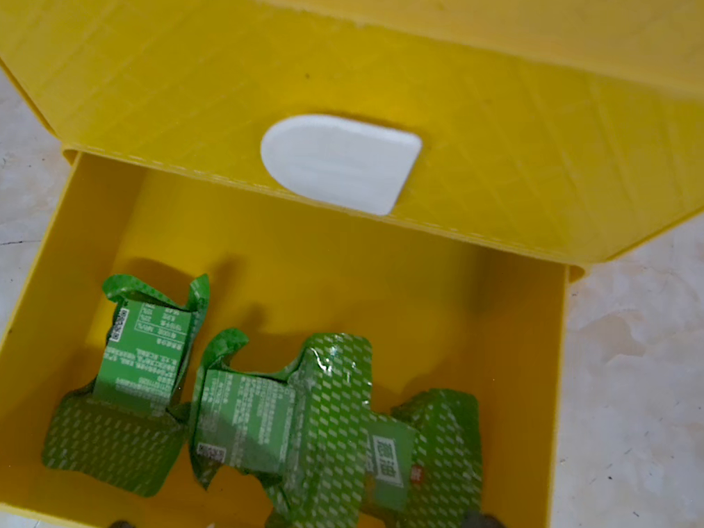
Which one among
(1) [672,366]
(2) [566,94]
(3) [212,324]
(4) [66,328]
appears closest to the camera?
(2) [566,94]

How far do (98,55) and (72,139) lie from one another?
4.5 centimetres

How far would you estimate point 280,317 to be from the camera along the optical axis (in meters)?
0.215

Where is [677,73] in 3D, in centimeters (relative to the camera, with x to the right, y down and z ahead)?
(6.3, -3.5, 10.1)

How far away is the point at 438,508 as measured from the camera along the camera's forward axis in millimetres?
190

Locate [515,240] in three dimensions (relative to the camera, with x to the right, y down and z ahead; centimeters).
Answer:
(5.1, -0.7, 15.7)

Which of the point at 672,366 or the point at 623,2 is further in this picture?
the point at 672,366

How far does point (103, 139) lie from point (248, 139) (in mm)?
51

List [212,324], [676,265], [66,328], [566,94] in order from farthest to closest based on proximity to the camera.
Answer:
[676,265]
[212,324]
[66,328]
[566,94]

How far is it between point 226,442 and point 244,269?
0.074 m

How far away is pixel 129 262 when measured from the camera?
0.210 meters

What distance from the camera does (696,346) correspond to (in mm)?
337

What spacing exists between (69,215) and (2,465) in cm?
8.7

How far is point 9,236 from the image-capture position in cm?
28.5

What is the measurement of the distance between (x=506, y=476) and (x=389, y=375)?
0.060 m

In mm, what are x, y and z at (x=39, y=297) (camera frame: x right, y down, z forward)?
(-112, 11, 155)

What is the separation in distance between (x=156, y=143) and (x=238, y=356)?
0.100 m

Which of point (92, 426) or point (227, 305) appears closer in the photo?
point (92, 426)

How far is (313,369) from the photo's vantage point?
0.611 feet

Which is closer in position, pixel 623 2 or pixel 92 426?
pixel 623 2

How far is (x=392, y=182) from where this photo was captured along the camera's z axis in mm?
128

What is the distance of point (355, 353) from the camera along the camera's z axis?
0.189 meters

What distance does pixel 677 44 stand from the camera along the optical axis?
0.108 m
